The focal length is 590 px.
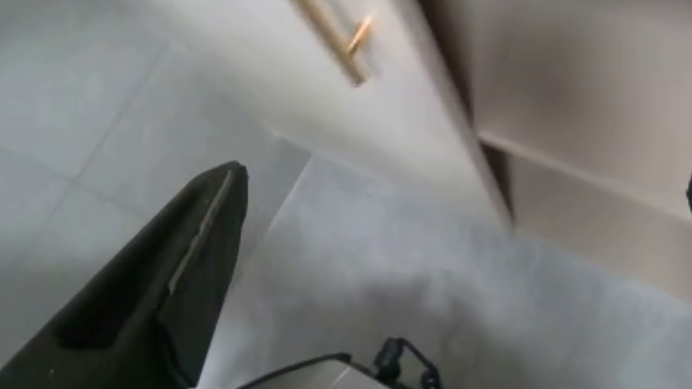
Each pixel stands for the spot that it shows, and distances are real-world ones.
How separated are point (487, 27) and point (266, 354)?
0.655 meters

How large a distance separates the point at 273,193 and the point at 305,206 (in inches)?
2.36

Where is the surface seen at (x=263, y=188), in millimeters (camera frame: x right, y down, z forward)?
(-134, -11, 1002)

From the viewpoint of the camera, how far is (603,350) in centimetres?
70.8

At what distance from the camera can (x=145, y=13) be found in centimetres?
70.9

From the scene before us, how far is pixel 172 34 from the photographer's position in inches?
29.02

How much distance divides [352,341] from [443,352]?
0.147 m

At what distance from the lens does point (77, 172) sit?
2.417 ft

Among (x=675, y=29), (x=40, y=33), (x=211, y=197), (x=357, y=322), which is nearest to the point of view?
(x=211, y=197)

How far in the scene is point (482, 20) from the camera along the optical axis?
20.98 inches

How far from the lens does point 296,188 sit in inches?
40.42

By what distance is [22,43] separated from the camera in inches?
24.68

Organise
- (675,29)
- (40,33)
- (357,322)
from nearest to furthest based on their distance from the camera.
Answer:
(675,29), (40,33), (357,322)

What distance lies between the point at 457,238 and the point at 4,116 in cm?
56.6

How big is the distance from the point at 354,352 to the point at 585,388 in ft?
1.103

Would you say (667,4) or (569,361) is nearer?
(667,4)

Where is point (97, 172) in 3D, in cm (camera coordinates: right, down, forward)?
(-29.7, -2.7, 75.7)

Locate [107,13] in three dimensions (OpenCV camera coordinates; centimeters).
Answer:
(-25.7, -19.9, 68.0)

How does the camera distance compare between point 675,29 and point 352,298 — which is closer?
point 675,29

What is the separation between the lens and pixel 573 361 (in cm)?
72.1

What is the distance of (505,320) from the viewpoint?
0.778 metres

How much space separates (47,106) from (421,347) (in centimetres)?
54.8

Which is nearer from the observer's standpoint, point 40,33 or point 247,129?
point 40,33
